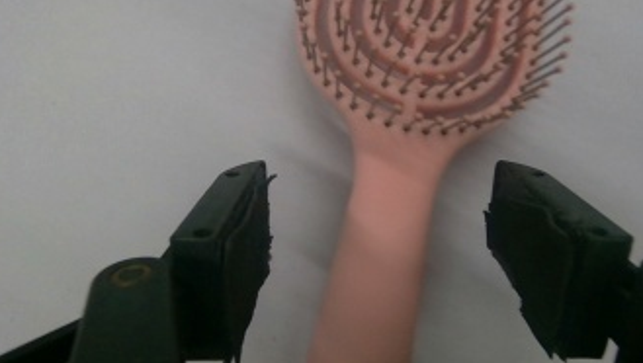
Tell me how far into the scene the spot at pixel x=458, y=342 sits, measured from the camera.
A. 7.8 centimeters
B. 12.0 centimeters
B.
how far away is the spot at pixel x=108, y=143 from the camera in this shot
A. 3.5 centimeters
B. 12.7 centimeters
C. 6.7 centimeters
B.
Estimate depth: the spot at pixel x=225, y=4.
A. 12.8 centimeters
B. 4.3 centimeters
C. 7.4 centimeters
A.
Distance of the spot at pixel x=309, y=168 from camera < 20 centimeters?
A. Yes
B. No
A.
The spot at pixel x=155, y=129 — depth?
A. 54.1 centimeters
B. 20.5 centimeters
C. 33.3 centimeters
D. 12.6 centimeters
D.
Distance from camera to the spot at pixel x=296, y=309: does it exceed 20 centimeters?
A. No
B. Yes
A.
